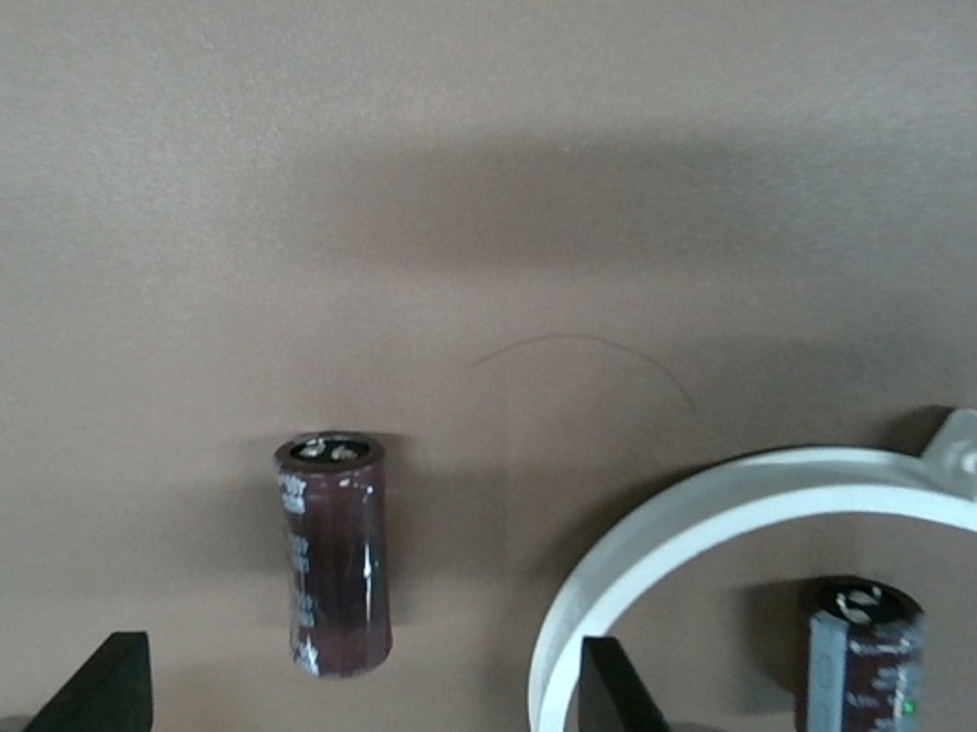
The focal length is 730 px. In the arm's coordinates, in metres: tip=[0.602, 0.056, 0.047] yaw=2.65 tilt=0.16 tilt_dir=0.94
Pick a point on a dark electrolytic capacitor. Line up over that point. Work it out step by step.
Dark electrolytic capacitor: pixel (334, 552)
Going straight down, the gripper lands at: (374, 602)
Offset right in the picture ≈ -0.010 m
Offset up in the picture ≈ 0.017 m
Picture right, in the arm's axes = (cos(yaw), sin(yaw)) = (cos(2.65), sin(2.65)) = (-0.882, 0.472)
Picture up, in the arm's axes = (-sin(yaw), cos(yaw)) = (-0.472, -0.882)
Move = offset right × picture right + offset up × picture up = -0.010 × (-0.882, 0.472) + 0.017 × (-0.472, -0.882) = (0.001, -0.020) m
New position = tip + move = (0.602, 0.056) + (0.001, -0.020) = (0.603, 0.036) m
Length of the move = √(0.001² + (-0.020)²) = 0.02002 m
Lined up before the move (within 0.02 m)? 0.02002 ≥ 0.02, so no
